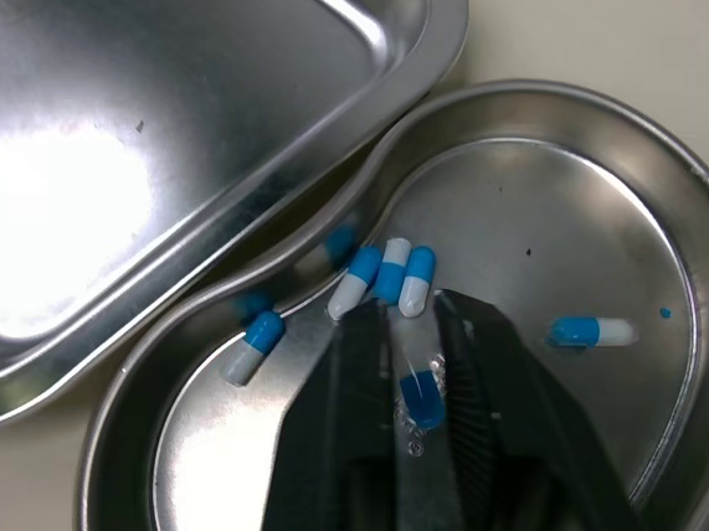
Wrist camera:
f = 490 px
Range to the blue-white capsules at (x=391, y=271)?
about 13.4 centimetres
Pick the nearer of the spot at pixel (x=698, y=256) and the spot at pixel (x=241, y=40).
the spot at pixel (x=698, y=256)
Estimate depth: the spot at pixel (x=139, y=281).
about 11.8 centimetres
